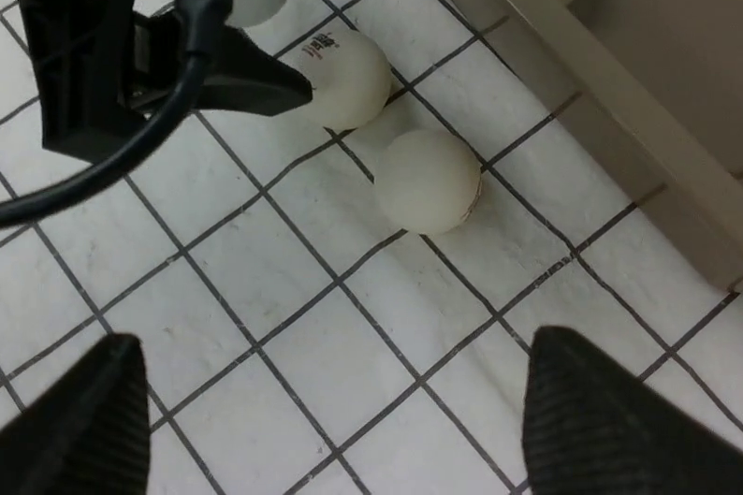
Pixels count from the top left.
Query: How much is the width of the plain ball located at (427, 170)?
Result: 3.8 cm
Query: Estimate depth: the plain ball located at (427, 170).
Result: 30.7 cm
